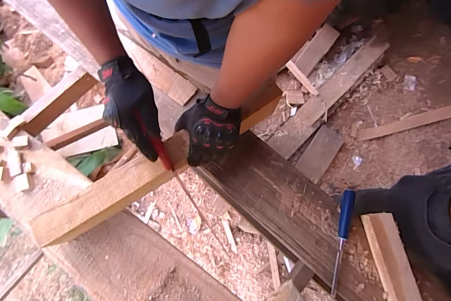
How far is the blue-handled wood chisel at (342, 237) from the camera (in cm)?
61.1
